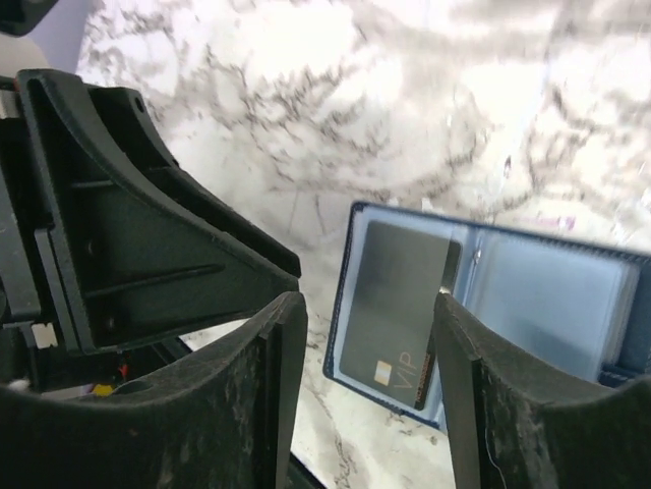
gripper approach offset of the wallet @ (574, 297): 0.01 metres
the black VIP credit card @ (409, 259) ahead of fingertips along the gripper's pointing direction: 0.05 metres
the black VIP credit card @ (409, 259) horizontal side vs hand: Right
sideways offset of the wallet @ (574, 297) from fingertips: Right by 0.08 metres
